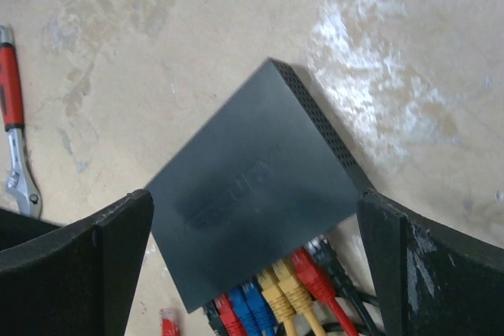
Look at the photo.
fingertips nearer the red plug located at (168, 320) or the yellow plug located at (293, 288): The yellow plug.
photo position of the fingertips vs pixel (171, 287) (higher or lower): Higher.
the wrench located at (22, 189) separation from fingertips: 395 millimetres.
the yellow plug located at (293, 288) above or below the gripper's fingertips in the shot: Below.
